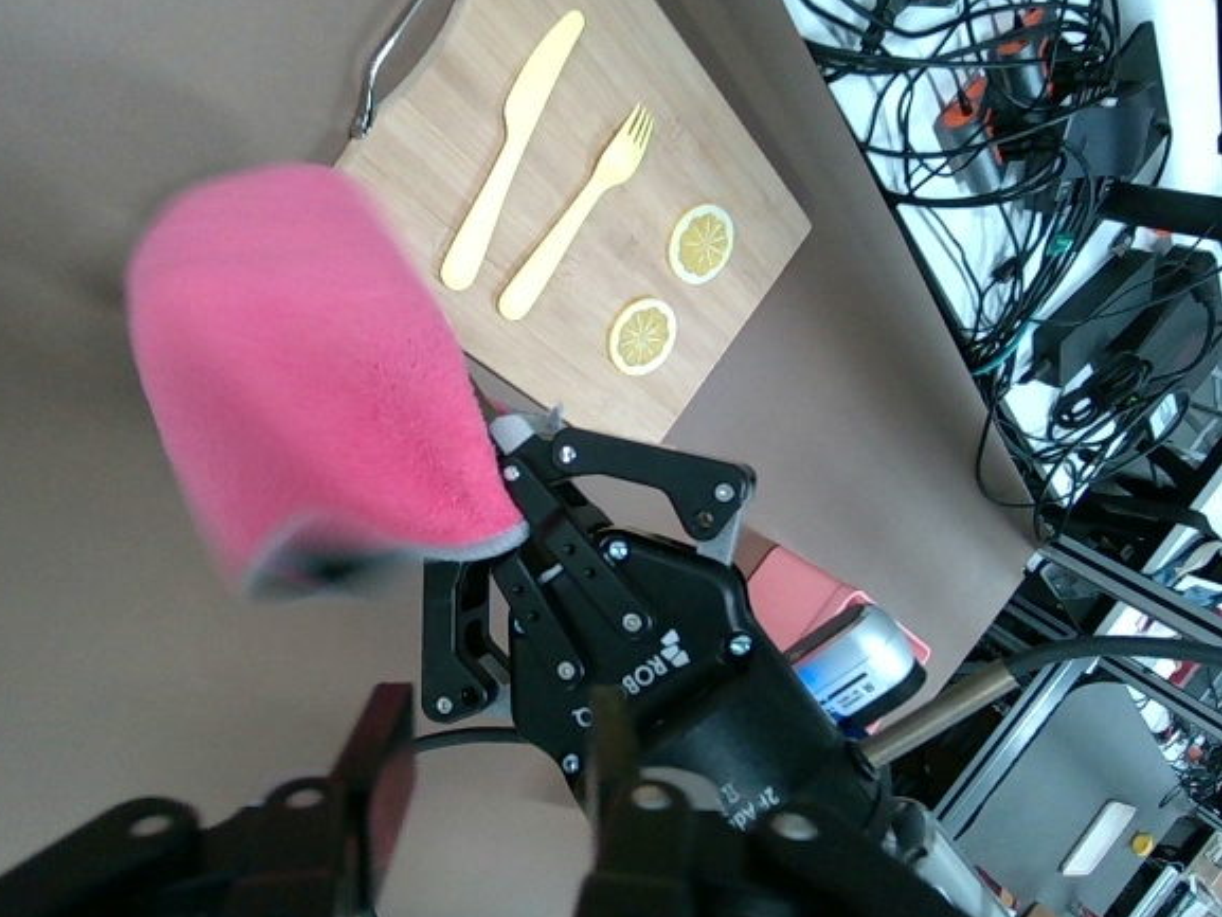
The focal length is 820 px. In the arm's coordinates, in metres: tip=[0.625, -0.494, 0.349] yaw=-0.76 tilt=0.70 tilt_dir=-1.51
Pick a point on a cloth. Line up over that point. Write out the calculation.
Cloth: at (306, 382)
Spot straight below the gripper: (347, 508)
Offset right in the picture ≈ 0.002 m
Offset up in the picture ≈ 0.025 m
Picture right, in the arm's axes = (cos(yaw), sin(yaw)) = (cos(-0.76), sin(-0.76)) = (0.725, -0.689)
Picture up, in the arm's axes = (-sin(yaw), cos(yaw)) = (0.689, 0.725)
Move = offset right · picture right + offset up · picture up = 0.002 · (0.725, -0.689) + 0.025 · (0.689, 0.725) = (0.019, 0.017) m
New position = tip + move = (0.625, -0.494) + (0.019, 0.017) = (0.644, -0.477) m
Distance to move = √(0.019² + 0.017²) = 0.025 m
Lined up to begin with (within 0.02 m)? 0.025 ≥ 0.02, so no
